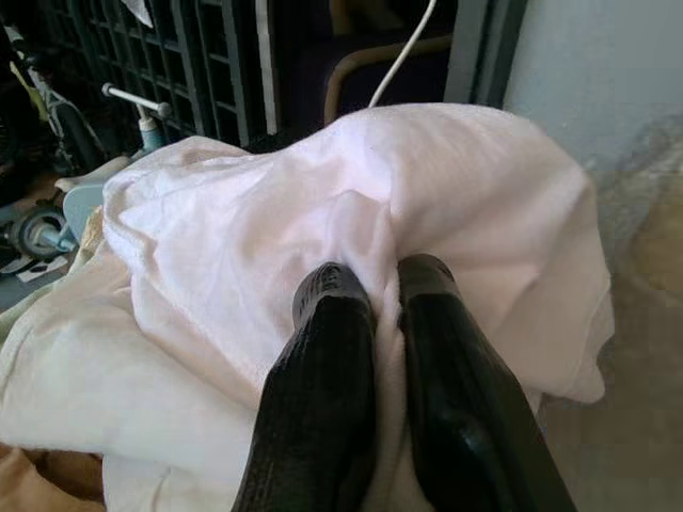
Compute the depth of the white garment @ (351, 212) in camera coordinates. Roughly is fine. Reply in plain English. The camera is separated from the white garment @ (351, 212) by 4 in.
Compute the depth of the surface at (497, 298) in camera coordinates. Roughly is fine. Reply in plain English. The camera is separated from the surface at (497, 298) by 4 in.
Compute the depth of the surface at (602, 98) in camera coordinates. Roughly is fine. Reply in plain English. The camera is separated from the surface at (602, 98) by 24 in.
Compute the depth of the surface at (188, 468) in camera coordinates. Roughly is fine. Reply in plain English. The camera is separated from the surface at (188, 468) by 4 in.
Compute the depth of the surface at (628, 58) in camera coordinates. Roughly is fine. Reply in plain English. The camera is separated from the surface at (628, 58) by 23 in.
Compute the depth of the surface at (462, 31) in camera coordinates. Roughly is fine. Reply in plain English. The camera is separated from the surface at (462, 31) by 26 in.
